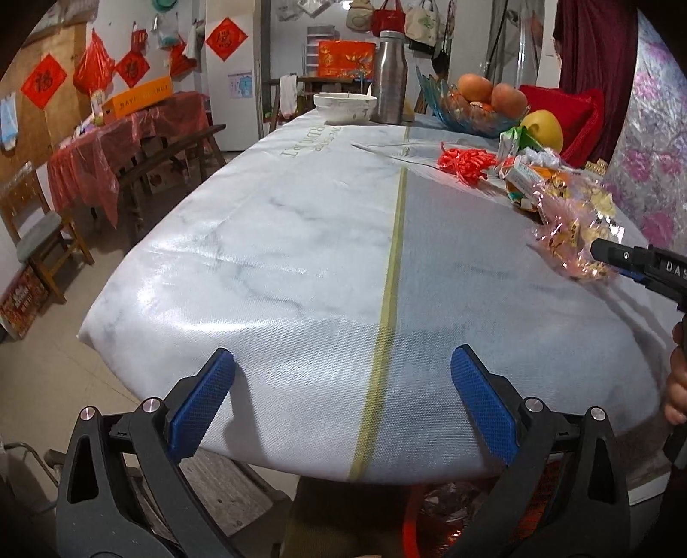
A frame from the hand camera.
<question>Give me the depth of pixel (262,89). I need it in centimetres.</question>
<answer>187.6</answer>
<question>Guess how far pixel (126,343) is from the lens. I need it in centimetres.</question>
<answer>11.2</answer>
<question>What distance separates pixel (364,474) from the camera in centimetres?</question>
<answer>8.9</answer>
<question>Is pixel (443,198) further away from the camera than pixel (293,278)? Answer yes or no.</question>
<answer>yes</answer>
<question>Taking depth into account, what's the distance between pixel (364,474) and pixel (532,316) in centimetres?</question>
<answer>12.9</answer>
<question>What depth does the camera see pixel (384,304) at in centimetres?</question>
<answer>13.8</answer>
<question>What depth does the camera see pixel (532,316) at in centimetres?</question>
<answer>13.1</answer>
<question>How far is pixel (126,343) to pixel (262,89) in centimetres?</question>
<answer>253.2</answer>
